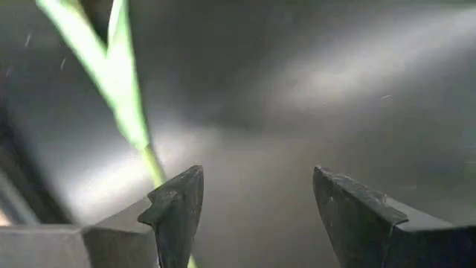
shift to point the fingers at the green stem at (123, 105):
Left: 3.8 in, up: 0.6 in
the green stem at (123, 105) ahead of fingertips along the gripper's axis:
3.0 in
